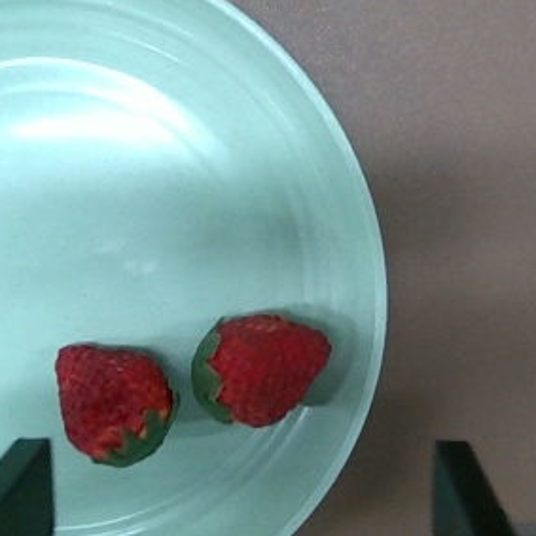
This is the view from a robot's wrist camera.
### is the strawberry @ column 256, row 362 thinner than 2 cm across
No

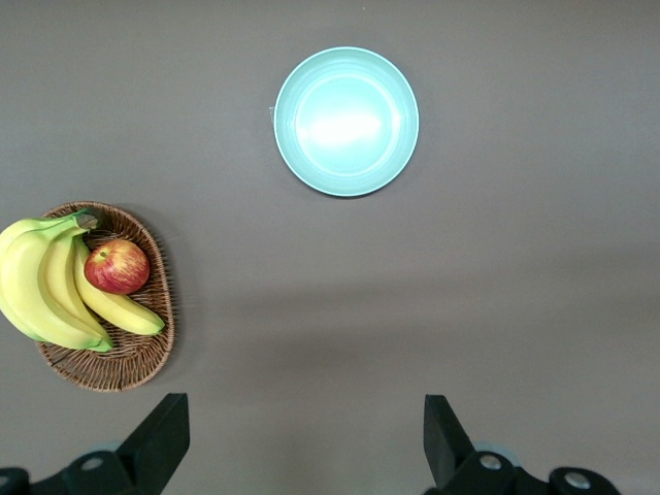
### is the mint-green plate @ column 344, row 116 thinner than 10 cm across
No

